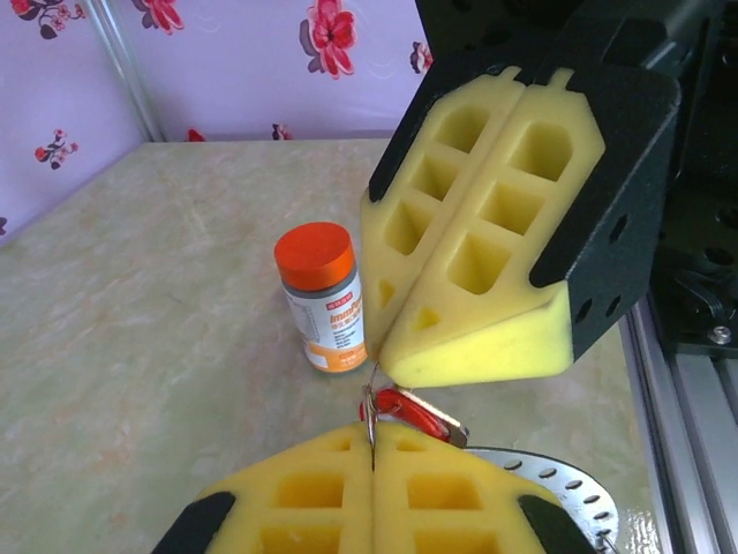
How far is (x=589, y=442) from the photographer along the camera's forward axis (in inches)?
11.14

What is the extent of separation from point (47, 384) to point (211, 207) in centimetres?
27.9

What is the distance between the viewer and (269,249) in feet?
1.612

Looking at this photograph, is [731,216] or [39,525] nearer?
[731,216]

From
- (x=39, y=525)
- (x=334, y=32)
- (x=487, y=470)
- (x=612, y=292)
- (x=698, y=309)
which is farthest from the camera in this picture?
(x=334, y=32)

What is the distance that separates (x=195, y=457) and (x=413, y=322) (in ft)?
0.921

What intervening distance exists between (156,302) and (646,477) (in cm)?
42.5

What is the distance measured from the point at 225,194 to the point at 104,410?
1.081 feet

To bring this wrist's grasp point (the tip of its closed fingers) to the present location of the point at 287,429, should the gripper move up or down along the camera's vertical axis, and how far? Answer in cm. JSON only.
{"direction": "down", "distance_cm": 7.8}

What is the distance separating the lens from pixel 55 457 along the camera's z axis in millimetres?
324

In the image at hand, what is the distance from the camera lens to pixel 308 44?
665 millimetres

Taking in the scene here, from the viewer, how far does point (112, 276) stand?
1.610 feet

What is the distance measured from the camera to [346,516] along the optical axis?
59 millimetres

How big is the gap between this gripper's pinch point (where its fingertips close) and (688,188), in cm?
9.0

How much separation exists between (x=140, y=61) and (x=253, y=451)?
2.357 ft

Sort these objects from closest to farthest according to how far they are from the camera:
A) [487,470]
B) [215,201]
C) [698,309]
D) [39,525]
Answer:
[487,470] → [39,525] → [698,309] → [215,201]

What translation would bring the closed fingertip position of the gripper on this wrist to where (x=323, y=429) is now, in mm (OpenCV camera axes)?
(-33, 77, 219)

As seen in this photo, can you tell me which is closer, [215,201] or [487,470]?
[487,470]

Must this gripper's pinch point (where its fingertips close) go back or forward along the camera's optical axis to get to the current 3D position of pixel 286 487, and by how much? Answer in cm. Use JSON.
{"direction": "back", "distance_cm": 2.4}

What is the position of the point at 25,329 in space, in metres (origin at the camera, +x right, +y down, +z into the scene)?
(-0.336, 0.052, 0.439)

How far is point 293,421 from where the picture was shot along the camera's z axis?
322mm

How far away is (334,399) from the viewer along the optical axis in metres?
0.332

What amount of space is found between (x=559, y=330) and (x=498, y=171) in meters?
0.032

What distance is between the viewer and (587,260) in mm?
76

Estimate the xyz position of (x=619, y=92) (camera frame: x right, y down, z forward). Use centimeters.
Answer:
(4.2, -3.1, 7.6)

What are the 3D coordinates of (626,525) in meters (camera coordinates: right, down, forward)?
(0.140, 0.136, 0.245)

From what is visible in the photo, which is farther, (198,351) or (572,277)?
(198,351)
